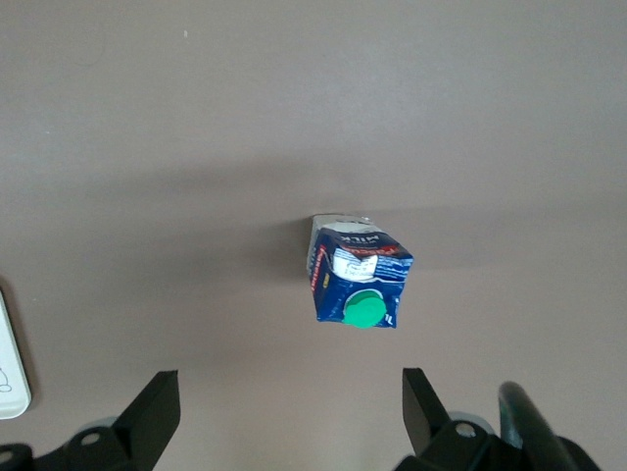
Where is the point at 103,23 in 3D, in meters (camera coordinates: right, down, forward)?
(-0.239, -0.241, 0.423)

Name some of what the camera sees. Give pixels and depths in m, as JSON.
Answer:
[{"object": "milk", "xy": [359, 281], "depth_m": 0.295}]

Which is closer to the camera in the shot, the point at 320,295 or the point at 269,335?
the point at 320,295

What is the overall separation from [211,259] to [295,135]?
0.194 metres

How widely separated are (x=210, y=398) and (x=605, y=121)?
0.649 meters

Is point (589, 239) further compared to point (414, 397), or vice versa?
point (589, 239)

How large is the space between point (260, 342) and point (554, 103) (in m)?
0.491

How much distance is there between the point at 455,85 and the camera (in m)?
0.451

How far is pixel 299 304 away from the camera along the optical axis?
52.1 centimetres

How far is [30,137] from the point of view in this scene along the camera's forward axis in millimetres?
453

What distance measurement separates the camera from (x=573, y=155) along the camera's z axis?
18.78 inches

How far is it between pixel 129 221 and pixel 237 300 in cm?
17.3

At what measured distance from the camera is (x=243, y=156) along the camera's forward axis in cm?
46.7

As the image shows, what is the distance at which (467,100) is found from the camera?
45.6 centimetres

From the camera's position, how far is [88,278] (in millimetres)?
502

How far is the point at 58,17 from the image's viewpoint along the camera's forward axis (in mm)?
420

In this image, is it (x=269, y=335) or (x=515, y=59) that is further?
(x=269, y=335)

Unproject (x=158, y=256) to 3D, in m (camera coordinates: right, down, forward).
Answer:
(-0.207, 0.026, 0.497)
